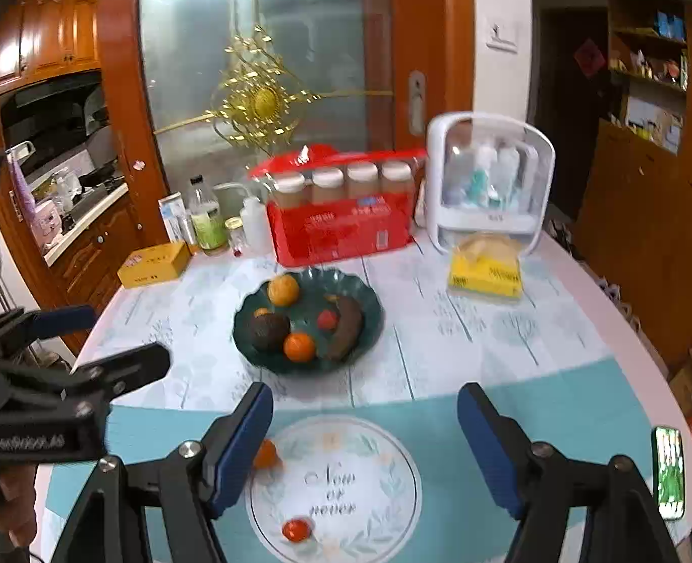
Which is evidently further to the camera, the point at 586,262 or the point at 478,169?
the point at 586,262

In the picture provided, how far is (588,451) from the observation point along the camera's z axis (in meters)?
0.265

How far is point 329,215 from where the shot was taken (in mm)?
554

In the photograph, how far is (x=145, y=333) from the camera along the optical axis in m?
0.507

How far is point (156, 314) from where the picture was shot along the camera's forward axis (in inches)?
21.62

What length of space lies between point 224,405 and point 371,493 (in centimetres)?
23.2

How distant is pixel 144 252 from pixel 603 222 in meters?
2.470

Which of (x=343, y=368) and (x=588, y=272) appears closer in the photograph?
(x=343, y=368)

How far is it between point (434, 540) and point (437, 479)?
0.243 feet

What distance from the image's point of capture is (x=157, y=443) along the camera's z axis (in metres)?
0.331

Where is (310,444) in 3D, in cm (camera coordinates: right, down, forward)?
(-4.5, 19.6, 33.7)

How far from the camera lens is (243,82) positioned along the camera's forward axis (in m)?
0.574

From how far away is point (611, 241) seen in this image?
1.500 metres

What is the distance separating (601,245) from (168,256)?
7.871 ft

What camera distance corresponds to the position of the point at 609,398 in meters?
0.318

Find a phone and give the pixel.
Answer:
(671, 471)

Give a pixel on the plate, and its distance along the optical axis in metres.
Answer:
(374,320), 0.468 metres

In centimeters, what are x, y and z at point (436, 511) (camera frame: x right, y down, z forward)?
(9.5, 24.8, 25.6)

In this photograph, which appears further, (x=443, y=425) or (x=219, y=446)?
(x=443, y=425)
